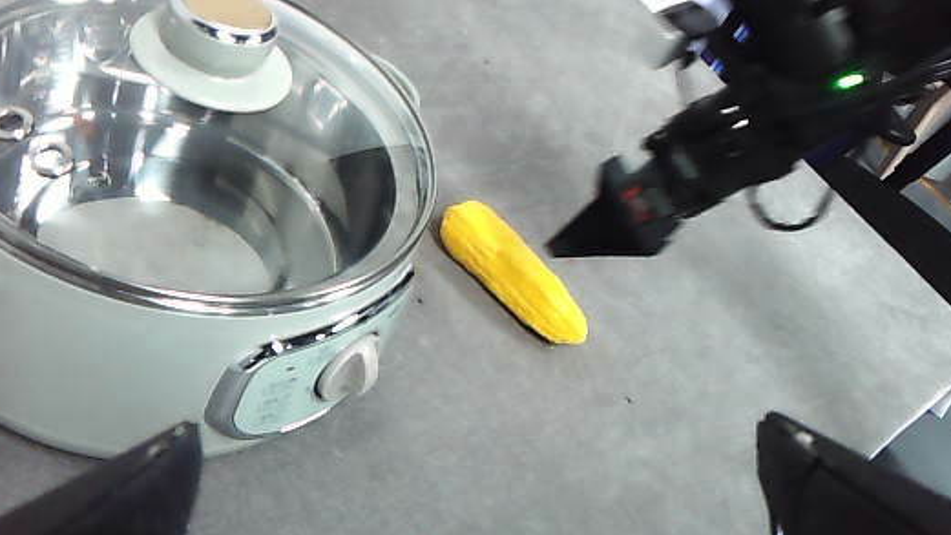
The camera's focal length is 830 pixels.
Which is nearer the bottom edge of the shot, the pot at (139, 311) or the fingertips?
the fingertips
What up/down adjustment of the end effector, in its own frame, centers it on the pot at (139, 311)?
4.9 cm down
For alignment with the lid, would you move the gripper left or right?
left
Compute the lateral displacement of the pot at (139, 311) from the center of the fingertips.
12.7 cm left
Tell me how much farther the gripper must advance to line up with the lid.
35.5 cm
